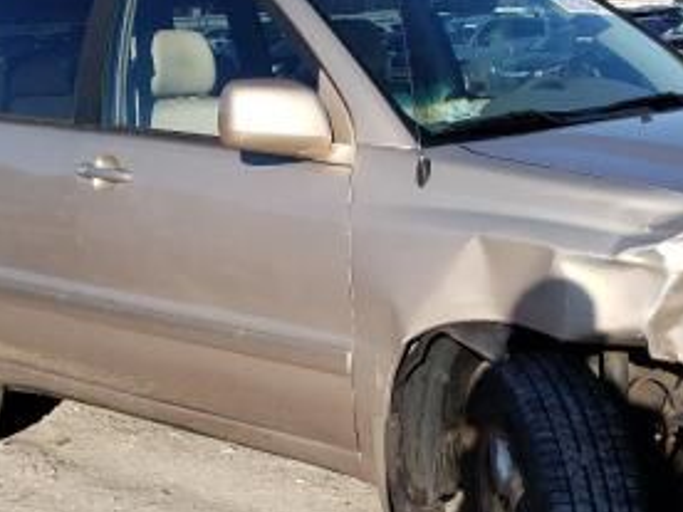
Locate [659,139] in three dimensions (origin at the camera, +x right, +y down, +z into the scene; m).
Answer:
(0.82, -0.30, 3.24)

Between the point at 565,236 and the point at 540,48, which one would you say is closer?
the point at 565,236

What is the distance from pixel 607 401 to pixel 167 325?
1474 millimetres

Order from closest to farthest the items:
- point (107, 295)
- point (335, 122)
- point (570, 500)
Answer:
point (570, 500)
point (335, 122)
point (107, 295)

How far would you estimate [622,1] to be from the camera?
5708cm

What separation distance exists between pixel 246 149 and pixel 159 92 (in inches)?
23.5

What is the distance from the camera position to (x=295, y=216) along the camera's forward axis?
3435 mm

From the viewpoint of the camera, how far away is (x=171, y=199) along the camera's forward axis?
3.76 meters

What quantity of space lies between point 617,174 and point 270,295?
1.07 meters

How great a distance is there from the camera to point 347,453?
3478 mm

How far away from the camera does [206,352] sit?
3751 millimetres

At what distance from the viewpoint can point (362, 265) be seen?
327 centimetres

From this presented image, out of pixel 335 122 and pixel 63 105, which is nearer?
pixel 335 122

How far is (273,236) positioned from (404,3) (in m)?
0.85

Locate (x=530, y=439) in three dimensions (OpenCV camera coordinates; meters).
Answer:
(0.43, 0.42, 2.87)

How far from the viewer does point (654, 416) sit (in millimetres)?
3017

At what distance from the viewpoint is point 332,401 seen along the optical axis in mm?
3437

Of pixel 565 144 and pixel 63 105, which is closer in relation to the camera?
pixel 565 144

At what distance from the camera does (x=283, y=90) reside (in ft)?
10.7

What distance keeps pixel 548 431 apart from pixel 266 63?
57.5 inches

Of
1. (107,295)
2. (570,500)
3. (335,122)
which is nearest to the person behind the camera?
(570,500)

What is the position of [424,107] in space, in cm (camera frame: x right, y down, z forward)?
(22, -40, 340)

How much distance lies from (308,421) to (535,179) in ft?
3.35
